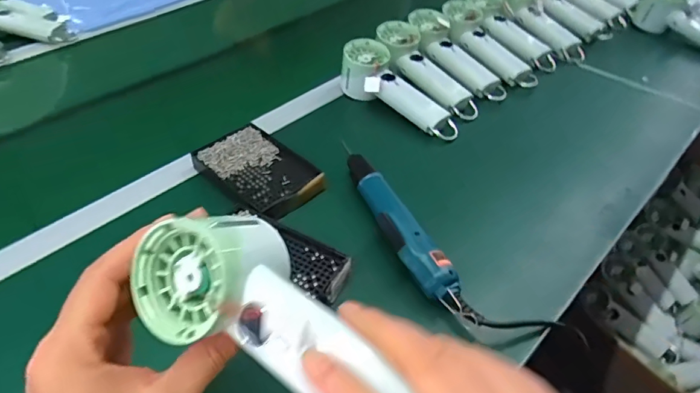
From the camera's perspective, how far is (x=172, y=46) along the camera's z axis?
1642 millimetres

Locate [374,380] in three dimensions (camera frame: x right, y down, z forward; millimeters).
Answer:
(11, 83, 210)

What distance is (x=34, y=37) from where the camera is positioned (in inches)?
31.42

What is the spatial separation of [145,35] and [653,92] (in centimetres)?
149.1

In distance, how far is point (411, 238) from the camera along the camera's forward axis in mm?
438

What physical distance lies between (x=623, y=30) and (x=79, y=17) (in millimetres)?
1076

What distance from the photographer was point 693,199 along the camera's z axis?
110.3 centimetres

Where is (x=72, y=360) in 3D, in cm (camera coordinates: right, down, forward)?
(-12.9, 7.6, 21.8)

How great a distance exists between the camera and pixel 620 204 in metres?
0.526

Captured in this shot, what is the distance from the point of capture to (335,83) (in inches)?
26.71

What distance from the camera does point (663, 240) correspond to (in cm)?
98.8

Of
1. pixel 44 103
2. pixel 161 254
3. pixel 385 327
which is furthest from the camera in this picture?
pixel 44 103

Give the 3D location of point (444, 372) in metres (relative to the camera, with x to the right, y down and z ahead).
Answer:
(0.039, 0.074, 0.195)

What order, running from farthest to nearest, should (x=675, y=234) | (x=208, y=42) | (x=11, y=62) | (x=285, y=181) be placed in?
(x=208, y=42)
(x=675, y=234)
(x=11, y=62)
(x=285, y=181)

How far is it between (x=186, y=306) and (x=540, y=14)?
0.778 meters

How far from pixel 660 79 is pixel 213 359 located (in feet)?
2.535

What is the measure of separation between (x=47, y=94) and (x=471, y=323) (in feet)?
4.261

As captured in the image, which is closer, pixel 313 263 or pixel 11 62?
pixel 313 263

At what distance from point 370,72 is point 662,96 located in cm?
43.2

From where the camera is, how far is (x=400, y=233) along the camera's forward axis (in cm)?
43.7

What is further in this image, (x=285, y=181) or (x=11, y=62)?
(x=11, y=62)

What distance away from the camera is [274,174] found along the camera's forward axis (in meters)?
0.532

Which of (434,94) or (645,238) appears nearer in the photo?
(434,94)
